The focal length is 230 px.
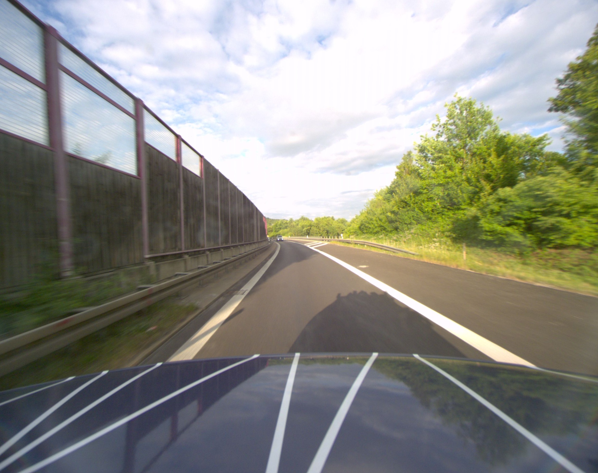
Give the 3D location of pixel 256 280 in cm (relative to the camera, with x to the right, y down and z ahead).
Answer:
(-165, 170, 879)

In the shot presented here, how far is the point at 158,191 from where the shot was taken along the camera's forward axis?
6.52 meters

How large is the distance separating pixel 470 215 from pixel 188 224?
49.3 feet

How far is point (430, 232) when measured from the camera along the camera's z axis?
56.9ft

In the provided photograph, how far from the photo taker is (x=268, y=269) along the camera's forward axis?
38.1 feet

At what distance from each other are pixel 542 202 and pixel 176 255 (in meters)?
13.6

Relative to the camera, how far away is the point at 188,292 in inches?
206

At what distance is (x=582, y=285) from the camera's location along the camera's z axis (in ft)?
21.2

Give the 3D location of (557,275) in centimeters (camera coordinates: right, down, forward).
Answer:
(859, 129, 770)

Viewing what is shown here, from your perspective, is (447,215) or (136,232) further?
(447,215)

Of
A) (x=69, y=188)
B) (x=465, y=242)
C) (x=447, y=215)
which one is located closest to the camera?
(x=69, y=188)

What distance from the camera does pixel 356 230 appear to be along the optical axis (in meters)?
33.3

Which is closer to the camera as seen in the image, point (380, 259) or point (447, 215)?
point (380, 259)

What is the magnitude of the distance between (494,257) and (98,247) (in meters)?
14.6

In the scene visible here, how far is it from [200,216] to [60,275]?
225 inches

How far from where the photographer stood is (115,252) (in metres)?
4.94

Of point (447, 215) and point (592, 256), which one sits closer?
point (592, 256)

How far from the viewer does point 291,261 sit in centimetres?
1487

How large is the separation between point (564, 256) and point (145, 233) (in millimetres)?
13779

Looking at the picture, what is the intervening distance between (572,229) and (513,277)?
326cm

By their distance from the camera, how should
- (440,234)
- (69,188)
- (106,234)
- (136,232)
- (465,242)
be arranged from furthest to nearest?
(440,234)
(465,242)
(136,232)
(106,234)
(69,188)

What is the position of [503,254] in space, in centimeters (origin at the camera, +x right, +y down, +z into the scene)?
(931, 80, 1052)

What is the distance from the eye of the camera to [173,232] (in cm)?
730
